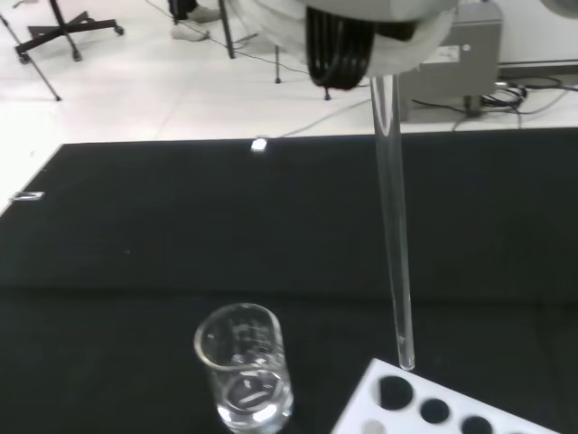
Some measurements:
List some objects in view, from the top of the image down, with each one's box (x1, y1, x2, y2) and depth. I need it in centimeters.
1. black office chair: [15, 0, 125, 64]; 352.7 cm
2. gray metal box: [399, 3, 502, 100]; 224.6 cm
3. glass beaker: [194, 304, 294, 434]; 48.7 cm

